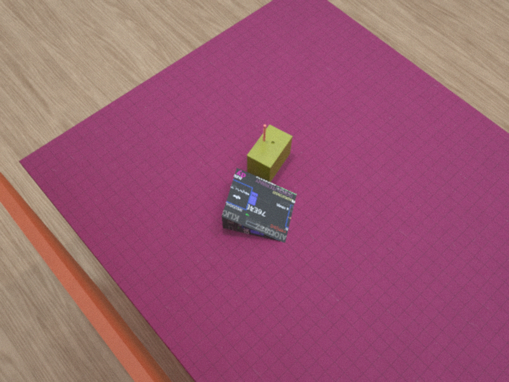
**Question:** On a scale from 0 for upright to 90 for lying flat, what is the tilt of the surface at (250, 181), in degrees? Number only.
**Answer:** 67

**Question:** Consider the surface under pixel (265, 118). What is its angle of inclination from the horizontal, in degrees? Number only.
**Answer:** 0

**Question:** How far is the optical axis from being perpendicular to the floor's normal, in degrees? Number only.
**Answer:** 62

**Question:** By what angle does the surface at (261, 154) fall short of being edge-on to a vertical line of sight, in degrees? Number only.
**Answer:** 90

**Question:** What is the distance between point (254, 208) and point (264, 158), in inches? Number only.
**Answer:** 5

